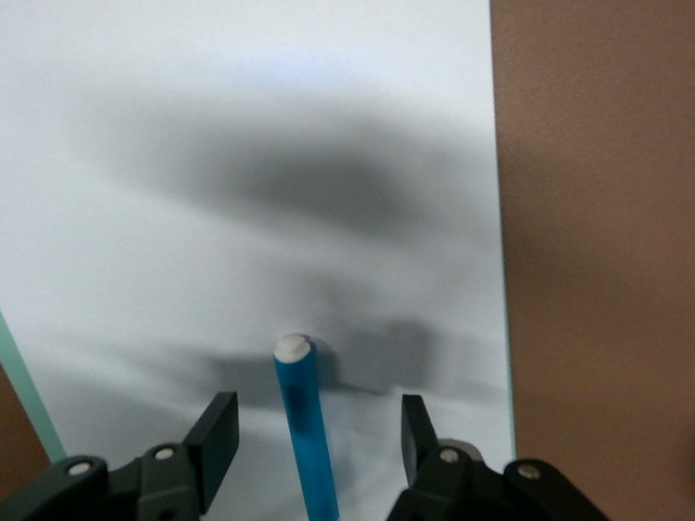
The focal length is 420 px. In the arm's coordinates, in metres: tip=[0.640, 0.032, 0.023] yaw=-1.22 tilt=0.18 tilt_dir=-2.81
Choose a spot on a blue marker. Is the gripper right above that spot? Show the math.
Blue marker: at (303, 429)
Going straight down, the gripper lands at: (324, 389)
Error right in the image ≈ -0.009 m
Error up in the image ≈ -0.016 m
Image right, in the arm's axes = (cos(yaw), sin(yaw)) = (cos(-1.22), sin(-1.22)) = (0.344, -0.939)
Image up, in the arm's axes = (-sin(yaw), cos(yaw)) = (0.939, 0.344)
Move = error right × image right + error up × image up = -0.009 × (0.344, -0.939) + (-0.016) × (0.939, 0.344) = (-0.018, 0.003) m
Goal = tip + move = (0.640, 0.032) + (-0.018, 0.003) = (0.622, 0.035) m
Distance to move = √((-0.018)² + 0.003²) = 0.018 m
Lined up (within 0.02 m)? 0.018 < 0.02, so yes
